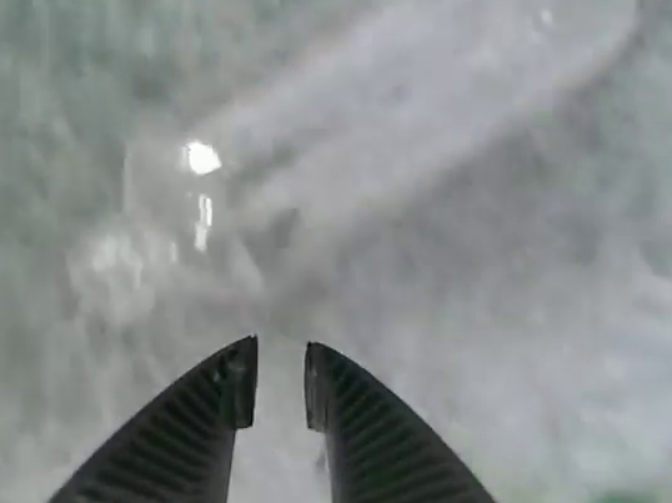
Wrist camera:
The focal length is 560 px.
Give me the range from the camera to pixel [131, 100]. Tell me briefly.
12.7 cm.
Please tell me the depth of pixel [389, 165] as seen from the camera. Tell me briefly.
Estimated at 14.8 cm.
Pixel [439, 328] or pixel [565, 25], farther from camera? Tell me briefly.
Pixel [439, 328].
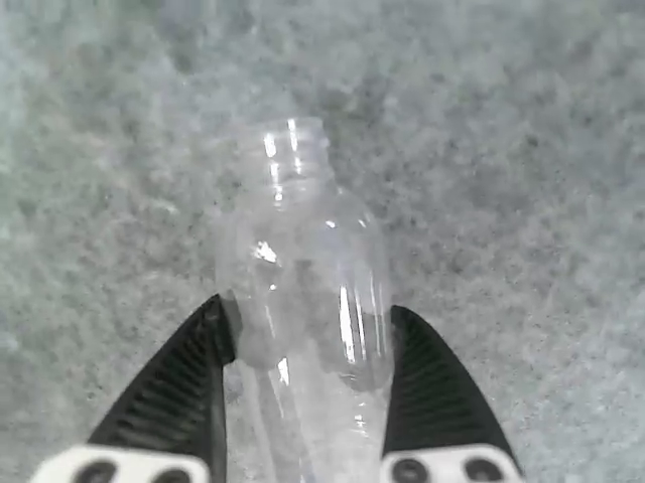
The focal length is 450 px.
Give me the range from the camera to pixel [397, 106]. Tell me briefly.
11.5 cm.
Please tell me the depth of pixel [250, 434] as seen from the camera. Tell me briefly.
Estimated at 15.2 cm.
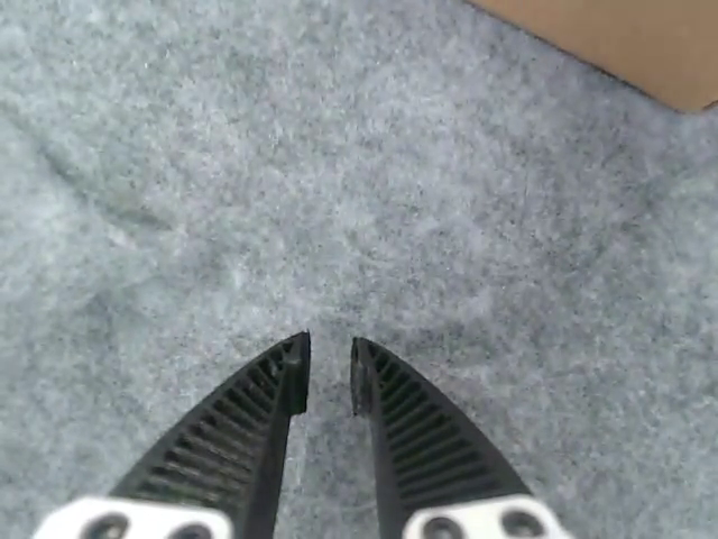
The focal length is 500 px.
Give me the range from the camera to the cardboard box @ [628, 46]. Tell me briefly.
14.1 cm.
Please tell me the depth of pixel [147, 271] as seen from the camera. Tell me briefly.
Estimated at 13.8 cm.
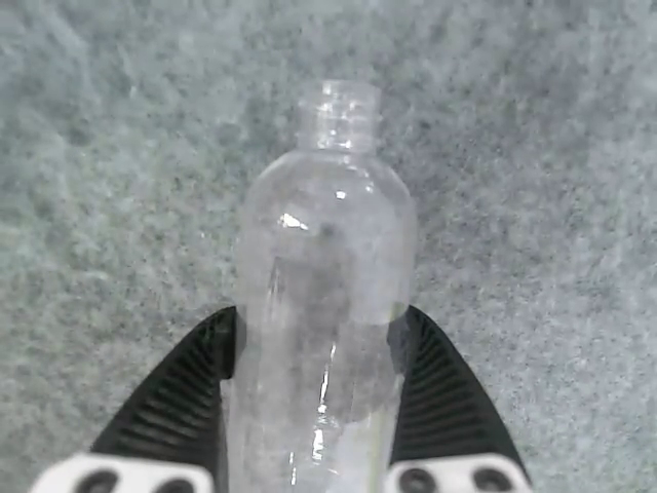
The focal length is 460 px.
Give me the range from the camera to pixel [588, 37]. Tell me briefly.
13.2 cm.
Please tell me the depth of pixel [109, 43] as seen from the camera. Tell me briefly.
Estimated at 11.6 cm.
